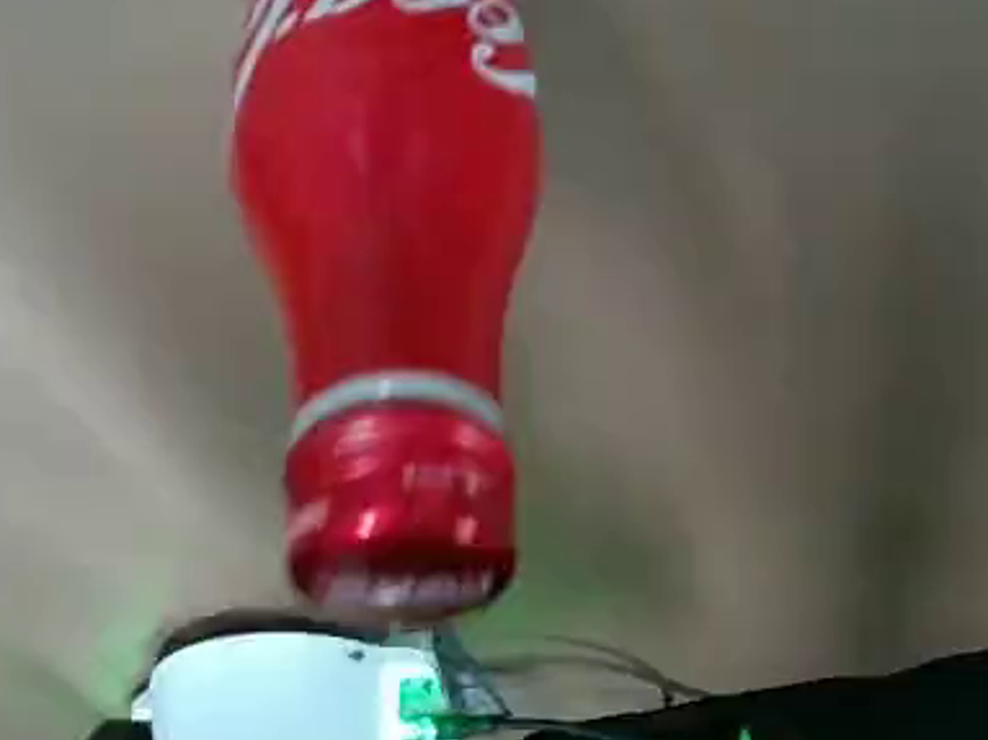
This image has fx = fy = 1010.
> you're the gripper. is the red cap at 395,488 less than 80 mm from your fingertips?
yes
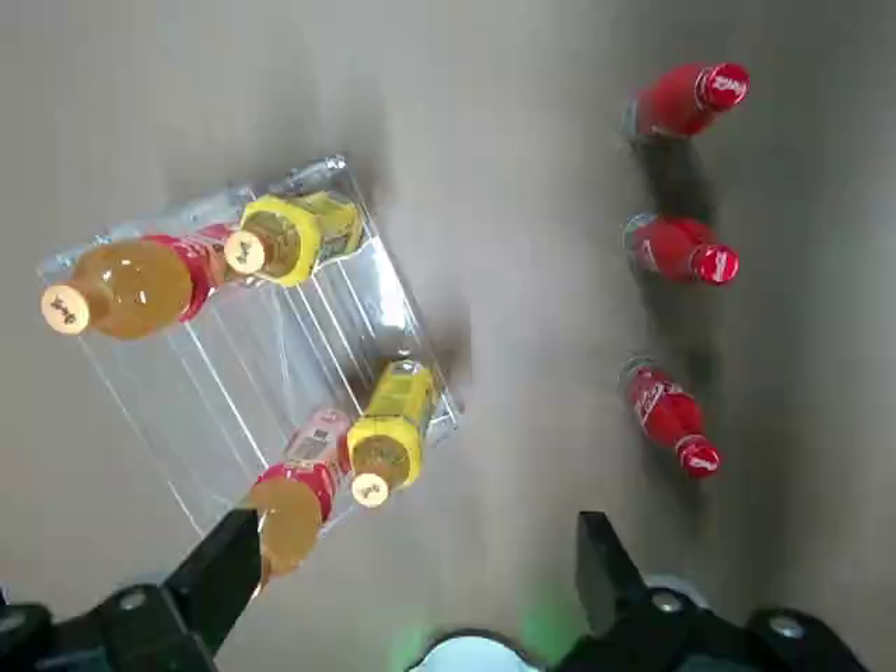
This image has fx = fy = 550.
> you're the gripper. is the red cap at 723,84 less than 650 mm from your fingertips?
yes
